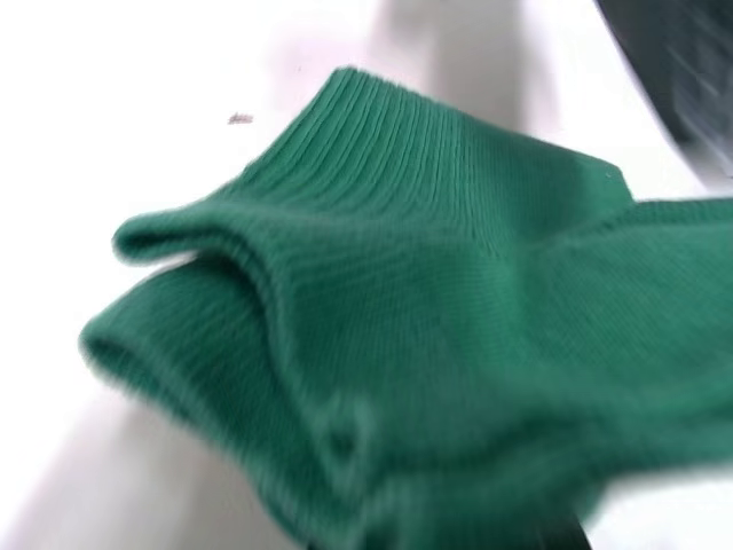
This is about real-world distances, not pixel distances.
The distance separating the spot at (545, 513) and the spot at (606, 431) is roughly 17 millimeters.
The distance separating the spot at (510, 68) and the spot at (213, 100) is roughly 115 millimeters.
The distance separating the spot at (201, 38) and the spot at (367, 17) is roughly 67 millimeters.
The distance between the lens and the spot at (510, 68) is 180 millimeters.
